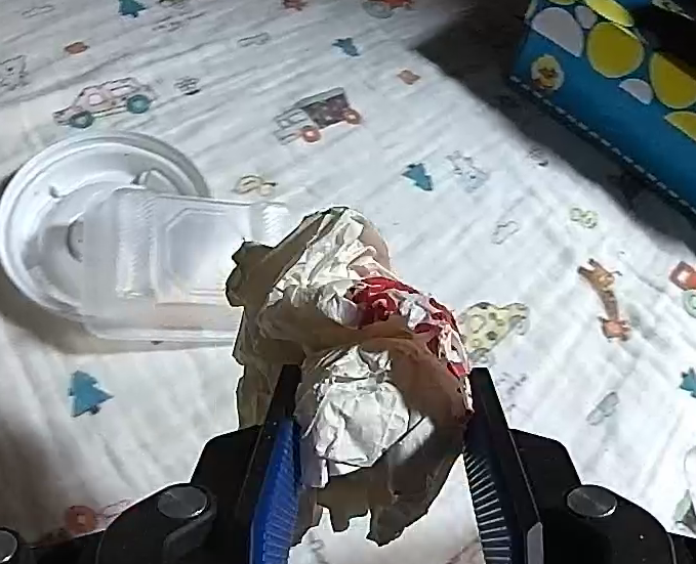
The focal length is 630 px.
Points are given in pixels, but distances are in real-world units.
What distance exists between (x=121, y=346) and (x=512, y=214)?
0.210 meters

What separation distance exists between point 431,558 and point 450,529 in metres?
0.015

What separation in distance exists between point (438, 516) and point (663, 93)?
26.3cm

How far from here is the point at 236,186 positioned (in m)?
0.300

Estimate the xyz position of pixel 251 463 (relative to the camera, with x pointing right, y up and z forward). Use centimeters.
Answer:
(-1.4, -2.7, 8.9)

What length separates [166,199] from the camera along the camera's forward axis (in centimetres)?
22.9

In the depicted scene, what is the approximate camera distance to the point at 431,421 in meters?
0.109

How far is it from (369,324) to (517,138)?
0.290m

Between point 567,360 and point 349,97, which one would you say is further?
point 349,97

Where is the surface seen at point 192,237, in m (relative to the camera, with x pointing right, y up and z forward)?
(-0.058, 0.016, 0.230)

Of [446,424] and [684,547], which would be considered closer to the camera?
[684,547]

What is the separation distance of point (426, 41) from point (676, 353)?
25.8 centimetres

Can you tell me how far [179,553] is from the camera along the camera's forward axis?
7.2 centimetres

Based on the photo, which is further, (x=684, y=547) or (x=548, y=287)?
(x=548, y=287)

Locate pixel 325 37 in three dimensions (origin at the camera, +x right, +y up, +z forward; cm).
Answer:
(-1.5, 15.6, 38.2)

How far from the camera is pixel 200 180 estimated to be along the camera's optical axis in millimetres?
271

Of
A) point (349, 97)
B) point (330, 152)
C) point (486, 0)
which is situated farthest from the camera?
point (486, 0)

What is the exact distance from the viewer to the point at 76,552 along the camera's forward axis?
74mm

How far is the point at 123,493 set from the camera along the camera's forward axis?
211 mm

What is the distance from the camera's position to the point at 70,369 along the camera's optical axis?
0.230 metres

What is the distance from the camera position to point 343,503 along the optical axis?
4.58 inches

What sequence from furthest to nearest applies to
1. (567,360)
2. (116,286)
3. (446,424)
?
1. (567,360)
2. (116,286)
3. (446,424)

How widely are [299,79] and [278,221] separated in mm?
141
